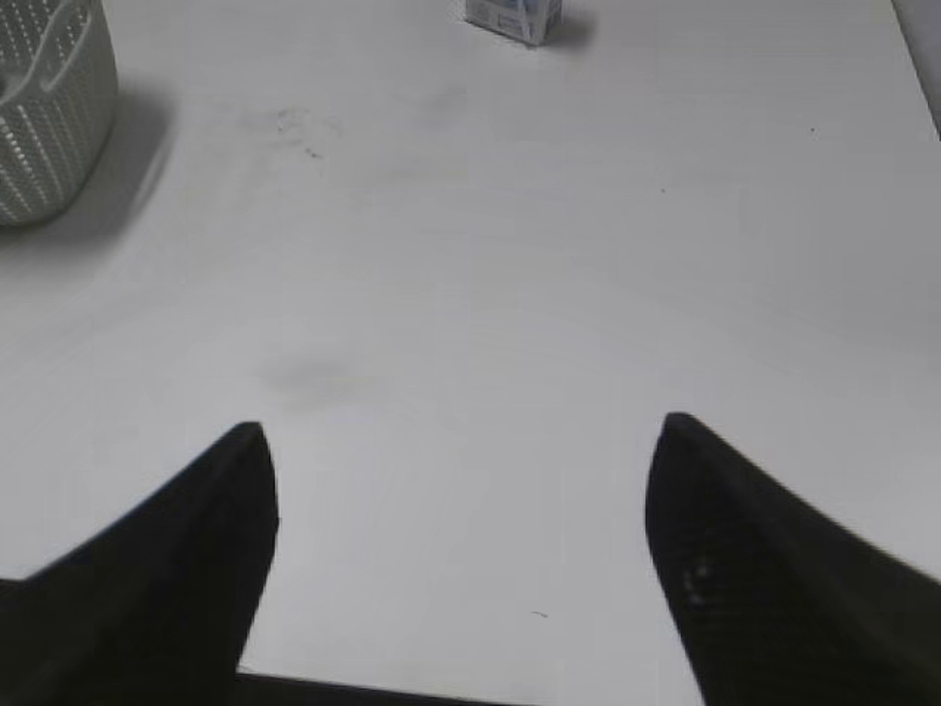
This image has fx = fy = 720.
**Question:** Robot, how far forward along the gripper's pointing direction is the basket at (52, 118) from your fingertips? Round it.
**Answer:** 28 centimetres.

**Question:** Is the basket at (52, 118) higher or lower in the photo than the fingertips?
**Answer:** Higher.

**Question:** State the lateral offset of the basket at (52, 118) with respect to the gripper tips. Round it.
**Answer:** 20 centimetres left.

